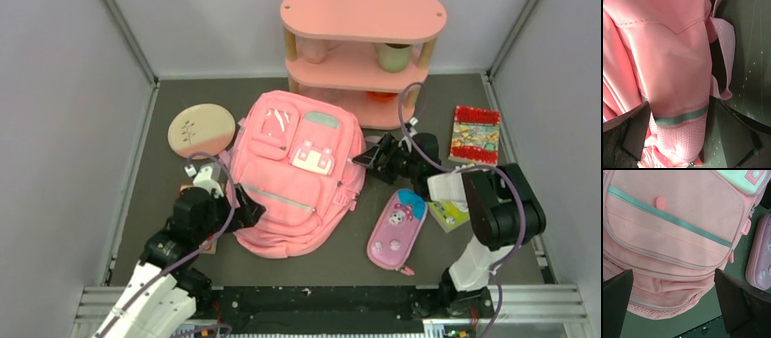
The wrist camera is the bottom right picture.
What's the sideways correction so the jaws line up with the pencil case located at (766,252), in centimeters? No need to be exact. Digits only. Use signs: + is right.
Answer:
26
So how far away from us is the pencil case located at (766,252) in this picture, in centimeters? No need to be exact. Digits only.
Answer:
38
